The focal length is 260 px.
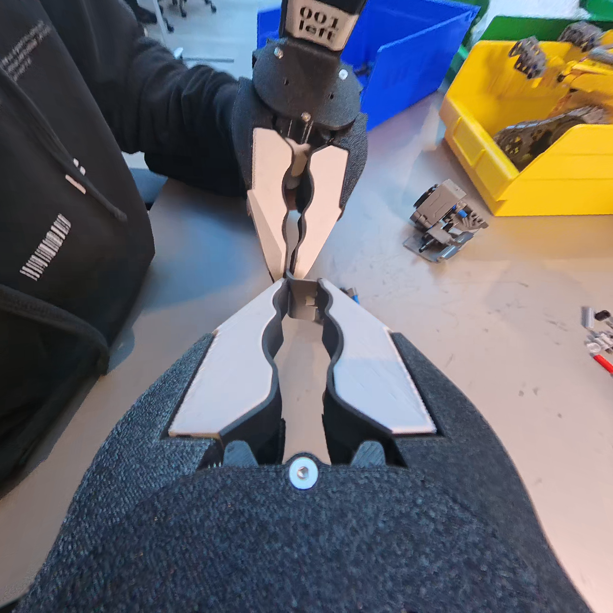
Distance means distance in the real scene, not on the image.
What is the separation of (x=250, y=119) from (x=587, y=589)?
1.101 feet

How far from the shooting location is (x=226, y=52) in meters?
2.452

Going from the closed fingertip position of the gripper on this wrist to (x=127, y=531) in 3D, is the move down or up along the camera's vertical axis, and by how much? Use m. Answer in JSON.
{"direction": "down", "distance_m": 0.053}

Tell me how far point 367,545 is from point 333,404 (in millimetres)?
32

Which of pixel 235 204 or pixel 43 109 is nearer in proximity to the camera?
pixel 43 109

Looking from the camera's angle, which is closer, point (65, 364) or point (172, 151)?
point (65, 364)

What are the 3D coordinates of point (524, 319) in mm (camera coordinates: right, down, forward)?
(198, 11, 234)

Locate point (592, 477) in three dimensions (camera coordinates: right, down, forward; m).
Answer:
(0.191, 0.114, 0.171)

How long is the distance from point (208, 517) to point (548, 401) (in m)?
0.255

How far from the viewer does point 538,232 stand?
0.965ft

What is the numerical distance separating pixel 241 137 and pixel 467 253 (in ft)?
0.808

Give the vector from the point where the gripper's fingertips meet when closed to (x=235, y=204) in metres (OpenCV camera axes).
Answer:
(-0.085, -0.109, 0.157)

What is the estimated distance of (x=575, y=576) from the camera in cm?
14.6

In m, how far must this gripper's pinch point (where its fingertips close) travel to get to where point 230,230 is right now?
0.171

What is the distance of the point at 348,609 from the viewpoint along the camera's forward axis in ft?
0.120

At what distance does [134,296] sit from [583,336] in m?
0.400

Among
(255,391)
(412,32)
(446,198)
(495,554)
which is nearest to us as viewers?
(495,554)

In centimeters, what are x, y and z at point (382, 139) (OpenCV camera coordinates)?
(11.6, -25.5, 39.4)

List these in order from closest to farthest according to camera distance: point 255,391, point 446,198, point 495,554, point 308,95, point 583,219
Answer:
point 495,554 < point 255,391 < point 308,95 < point 446,198 < point 583,219

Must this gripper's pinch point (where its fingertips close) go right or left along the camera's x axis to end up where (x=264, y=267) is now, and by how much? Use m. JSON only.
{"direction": "left", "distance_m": 0.042}

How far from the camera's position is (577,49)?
323 mm

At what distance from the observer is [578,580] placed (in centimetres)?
14.5

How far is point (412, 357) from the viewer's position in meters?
0.084

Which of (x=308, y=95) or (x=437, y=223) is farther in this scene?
(x=437, y=223)

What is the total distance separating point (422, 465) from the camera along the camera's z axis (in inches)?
2.22

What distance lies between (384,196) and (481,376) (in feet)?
0.754

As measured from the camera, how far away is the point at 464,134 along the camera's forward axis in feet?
1.063
